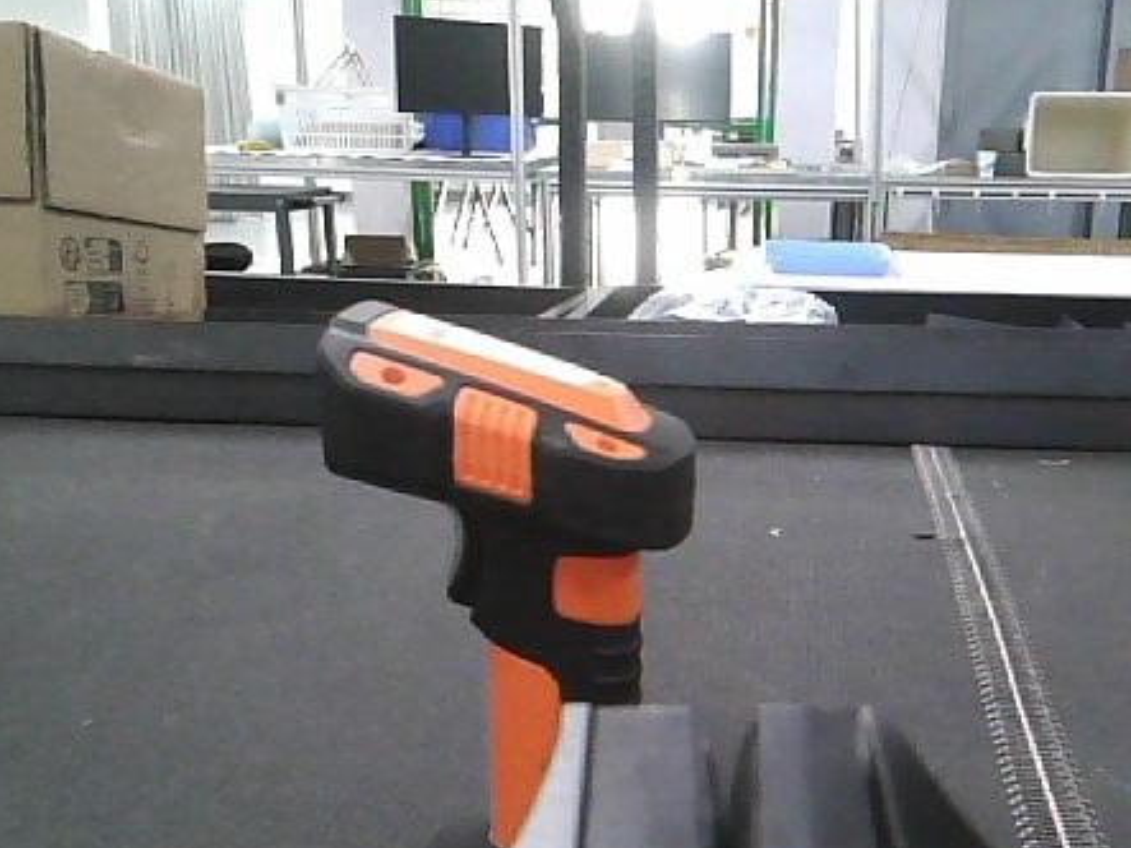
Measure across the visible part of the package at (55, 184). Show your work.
Actual size ≈ 21.3 cm
Endpoints: (53, 312), (59, 36)
Size in the image = √((59 − 53)² + (312 − 36)²) = 276 px
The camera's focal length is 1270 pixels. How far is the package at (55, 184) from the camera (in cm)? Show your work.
Depth = focal length × actual size ÷ size in the image = 1270 × 21.3 ÷ 276 = 98.0 cm
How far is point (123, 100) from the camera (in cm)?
108.2
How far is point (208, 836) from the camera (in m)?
0.435
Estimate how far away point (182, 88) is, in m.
1.178
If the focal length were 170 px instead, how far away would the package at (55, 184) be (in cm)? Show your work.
Depth = focal length × actual size ÷ size in the image = 170 × 21.3 ÷ 276 = 13.1 cm
